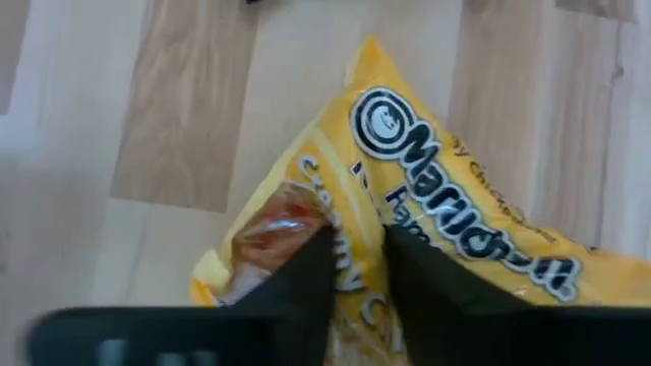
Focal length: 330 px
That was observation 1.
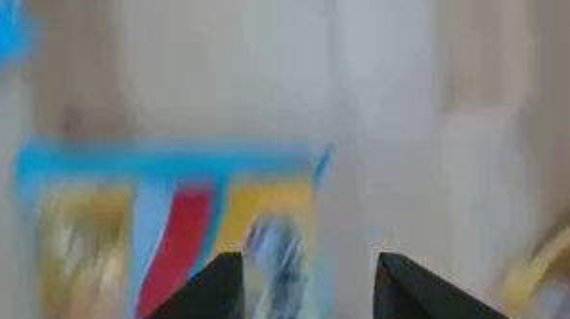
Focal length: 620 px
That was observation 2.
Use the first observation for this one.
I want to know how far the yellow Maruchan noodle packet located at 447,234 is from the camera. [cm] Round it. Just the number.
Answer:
10
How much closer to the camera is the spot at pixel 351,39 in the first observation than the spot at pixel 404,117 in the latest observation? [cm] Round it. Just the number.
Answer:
15
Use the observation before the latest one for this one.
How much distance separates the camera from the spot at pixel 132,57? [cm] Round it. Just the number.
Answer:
12
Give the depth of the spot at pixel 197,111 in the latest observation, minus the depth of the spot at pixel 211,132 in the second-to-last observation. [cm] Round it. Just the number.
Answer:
13
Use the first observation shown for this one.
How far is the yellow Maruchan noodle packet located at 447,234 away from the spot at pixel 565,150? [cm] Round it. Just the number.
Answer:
8
